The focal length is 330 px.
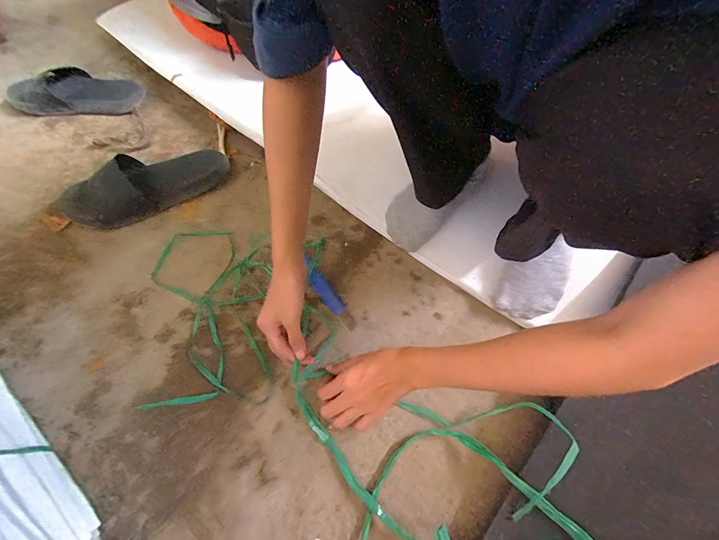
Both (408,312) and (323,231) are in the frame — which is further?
(323,231)

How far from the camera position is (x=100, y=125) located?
70.7cm

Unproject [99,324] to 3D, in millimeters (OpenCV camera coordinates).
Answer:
(-392, 82, 495)

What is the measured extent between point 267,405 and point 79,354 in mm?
293

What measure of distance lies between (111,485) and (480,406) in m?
0.46

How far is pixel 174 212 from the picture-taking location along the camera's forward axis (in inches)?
23.24

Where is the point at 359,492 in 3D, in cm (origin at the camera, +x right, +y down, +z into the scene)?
(0.0, 25.5, 37.7)

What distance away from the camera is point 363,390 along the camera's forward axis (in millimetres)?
386

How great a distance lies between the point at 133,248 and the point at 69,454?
0.30m

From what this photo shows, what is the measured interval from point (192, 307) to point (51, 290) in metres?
0.23

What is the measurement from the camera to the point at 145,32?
73.3 centimetres

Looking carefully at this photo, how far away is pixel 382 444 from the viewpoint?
0.41m

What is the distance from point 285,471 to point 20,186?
29.90 inches

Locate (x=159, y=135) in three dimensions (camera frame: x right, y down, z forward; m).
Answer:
(-0.424, -0.285, 0.694)

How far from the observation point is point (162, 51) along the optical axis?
698mm

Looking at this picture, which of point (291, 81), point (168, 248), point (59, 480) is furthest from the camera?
point (168, 248)

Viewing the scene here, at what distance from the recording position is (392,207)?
0.54 meters

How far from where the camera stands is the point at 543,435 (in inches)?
15.36

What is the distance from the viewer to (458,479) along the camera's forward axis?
38.8 cm

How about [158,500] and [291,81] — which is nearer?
[291,81]

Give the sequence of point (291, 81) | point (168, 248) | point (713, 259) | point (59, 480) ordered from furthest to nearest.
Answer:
point (168, 248) → point (59, 480) → point (291, 81) → point (713, 259)

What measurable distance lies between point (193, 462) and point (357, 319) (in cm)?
27.2

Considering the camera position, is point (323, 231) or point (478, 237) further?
point (323, 231)
